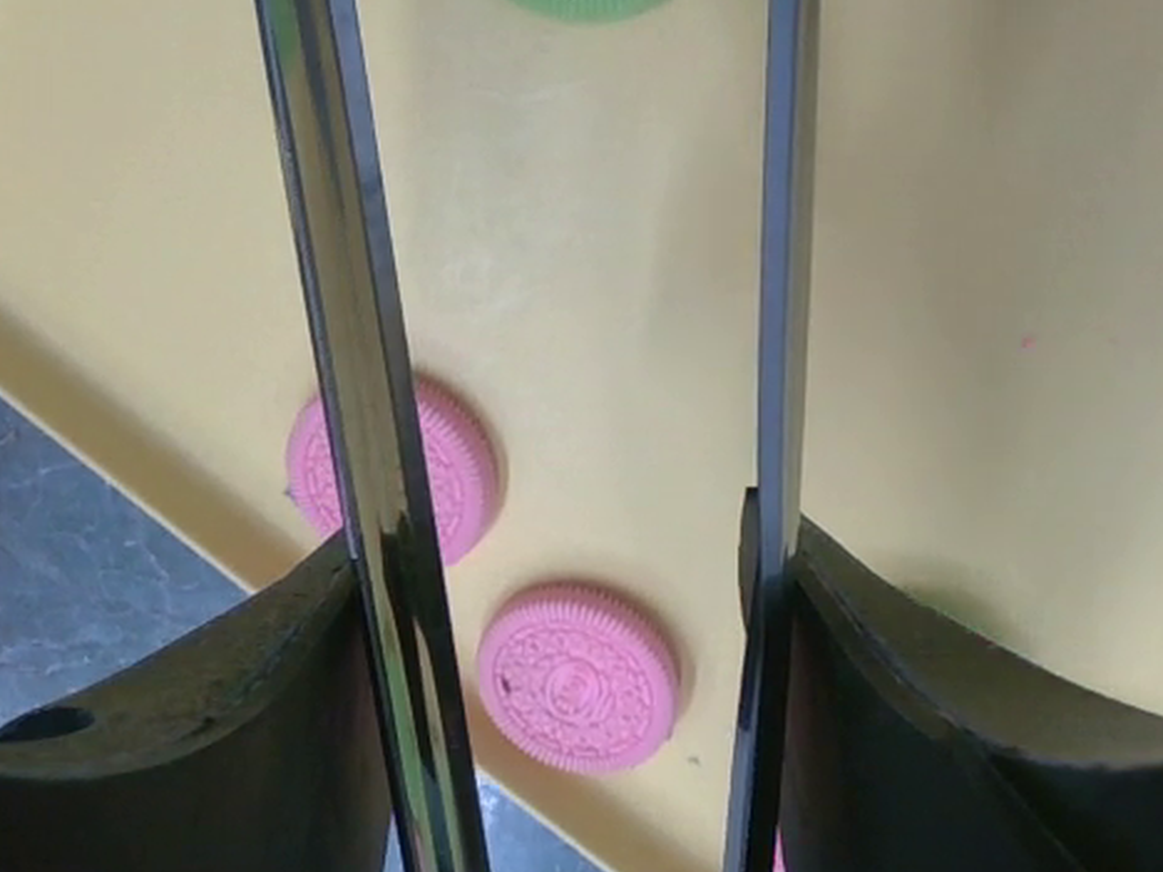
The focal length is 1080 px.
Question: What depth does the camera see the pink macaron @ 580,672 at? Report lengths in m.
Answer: 0.225 meters

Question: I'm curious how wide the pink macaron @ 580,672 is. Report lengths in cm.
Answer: 4.4 centimeters

